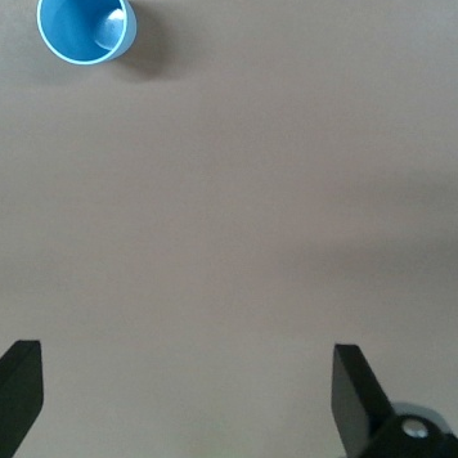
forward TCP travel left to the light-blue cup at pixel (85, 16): 0.377 m.
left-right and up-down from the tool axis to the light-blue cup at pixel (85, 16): 0.130 m left, 0.181 m up.
